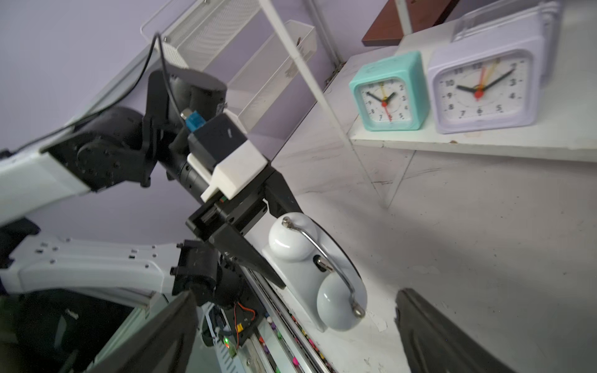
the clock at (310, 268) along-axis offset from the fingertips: 5 cm
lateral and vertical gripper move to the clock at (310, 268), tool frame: Right by 1 cm, then down by 3 cm
